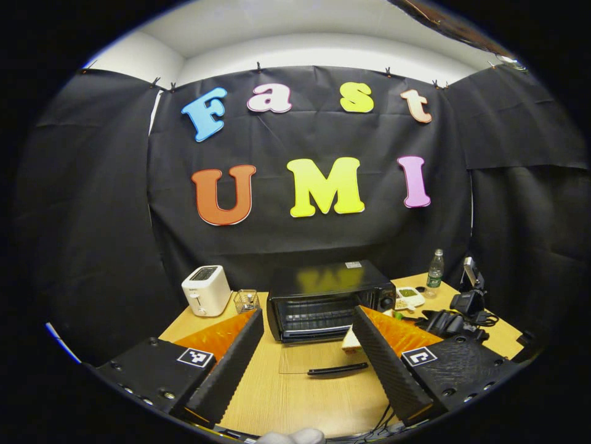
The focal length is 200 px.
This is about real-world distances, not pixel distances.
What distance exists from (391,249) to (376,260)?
0.307 ft

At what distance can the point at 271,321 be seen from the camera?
1.426ft

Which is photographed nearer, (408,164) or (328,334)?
(328,334)

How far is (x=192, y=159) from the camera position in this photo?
793 mm

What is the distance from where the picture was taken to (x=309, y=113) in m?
0.792

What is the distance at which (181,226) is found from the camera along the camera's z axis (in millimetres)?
796

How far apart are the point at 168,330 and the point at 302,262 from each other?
0.623m

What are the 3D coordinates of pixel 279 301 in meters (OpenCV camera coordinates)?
(-0.040, 0.206, 0.419)

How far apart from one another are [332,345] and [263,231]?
1.853ft

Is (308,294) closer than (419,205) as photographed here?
Yes

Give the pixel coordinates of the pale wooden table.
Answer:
(301, 407)

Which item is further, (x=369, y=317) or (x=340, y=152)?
(x=340, y=152)

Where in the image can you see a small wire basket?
(246,300)

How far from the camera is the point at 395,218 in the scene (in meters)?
0.801

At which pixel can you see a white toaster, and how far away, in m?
[206,290], 0.550 m

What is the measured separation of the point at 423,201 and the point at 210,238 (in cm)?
100.8

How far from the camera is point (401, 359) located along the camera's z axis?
0.199 ft

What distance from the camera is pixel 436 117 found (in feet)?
2.306

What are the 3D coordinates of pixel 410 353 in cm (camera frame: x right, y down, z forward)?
(5.2, 6.9, 5.9)

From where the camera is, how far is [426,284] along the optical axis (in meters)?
0.547
